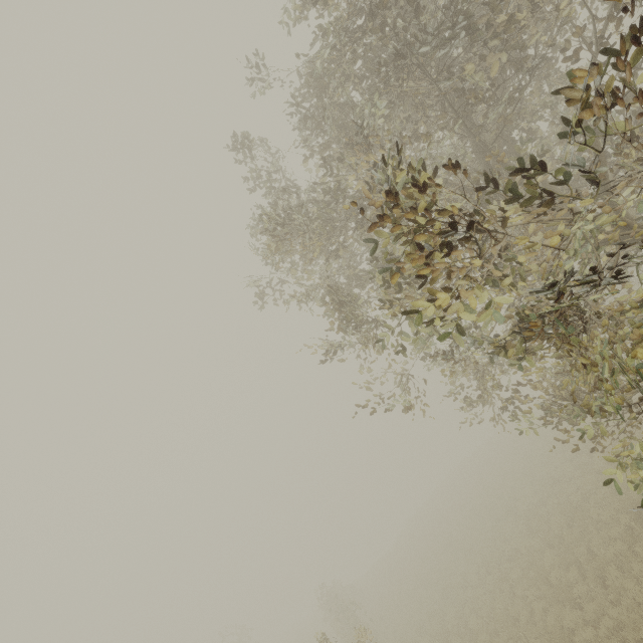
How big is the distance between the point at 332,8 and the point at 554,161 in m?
5.85

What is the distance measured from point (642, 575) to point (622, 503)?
11.1 ft

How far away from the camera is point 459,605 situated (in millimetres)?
15484

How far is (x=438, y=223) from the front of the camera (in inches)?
110

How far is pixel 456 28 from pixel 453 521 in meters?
31.3

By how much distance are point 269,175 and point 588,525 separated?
17422 mm

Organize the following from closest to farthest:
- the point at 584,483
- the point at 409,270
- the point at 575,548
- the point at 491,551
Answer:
the point at 409,270
the point at 575,548
the point at 584,483
the point at 491,551

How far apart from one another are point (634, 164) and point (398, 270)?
439cm

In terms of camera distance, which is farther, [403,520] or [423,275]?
[403,520]

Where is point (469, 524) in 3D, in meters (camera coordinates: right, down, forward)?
(10.64, 14.60, 23.08)

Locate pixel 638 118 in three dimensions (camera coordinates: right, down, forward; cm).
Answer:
(232, -149, 235)

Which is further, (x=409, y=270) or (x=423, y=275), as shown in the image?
(x=409, y=270)

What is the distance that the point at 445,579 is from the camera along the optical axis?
19.3m

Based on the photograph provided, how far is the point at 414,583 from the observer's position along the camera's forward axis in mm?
23109

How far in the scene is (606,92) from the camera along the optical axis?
87.1 inches

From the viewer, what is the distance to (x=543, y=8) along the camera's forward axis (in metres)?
4.71

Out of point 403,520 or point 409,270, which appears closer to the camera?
point 409,270

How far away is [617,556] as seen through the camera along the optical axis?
10039mm

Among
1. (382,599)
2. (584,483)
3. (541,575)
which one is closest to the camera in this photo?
(541,575)

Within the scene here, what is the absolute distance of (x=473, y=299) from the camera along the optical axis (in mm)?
2467
